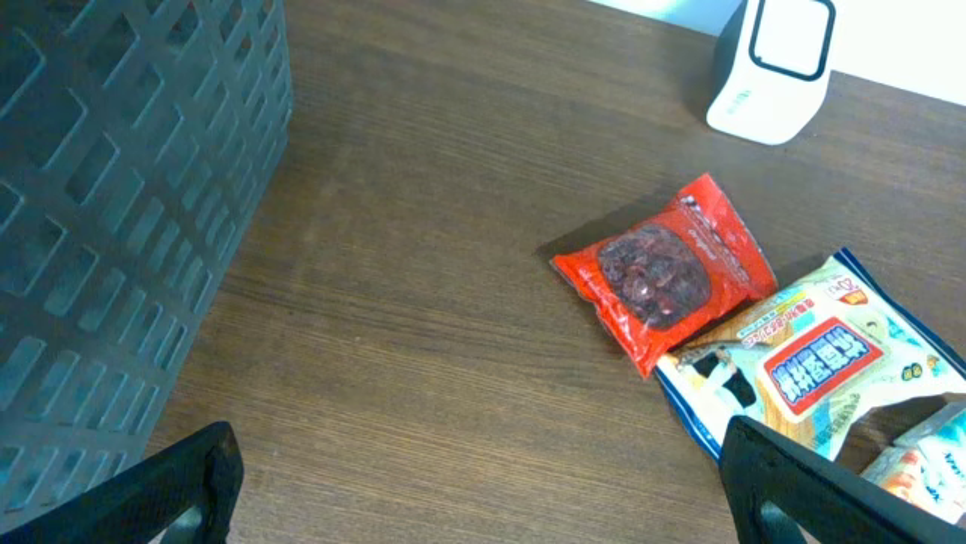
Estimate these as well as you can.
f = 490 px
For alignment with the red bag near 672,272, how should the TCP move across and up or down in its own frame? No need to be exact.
15 cm right; 10 cm down.
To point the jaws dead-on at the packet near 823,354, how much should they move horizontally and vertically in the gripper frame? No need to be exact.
26 cm right; 15 cm down.
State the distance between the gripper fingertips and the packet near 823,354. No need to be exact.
Approx. 39 cm.
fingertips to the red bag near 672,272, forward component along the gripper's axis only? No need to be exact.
Approx. 27 cm.
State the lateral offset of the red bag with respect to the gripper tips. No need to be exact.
15 cm right.
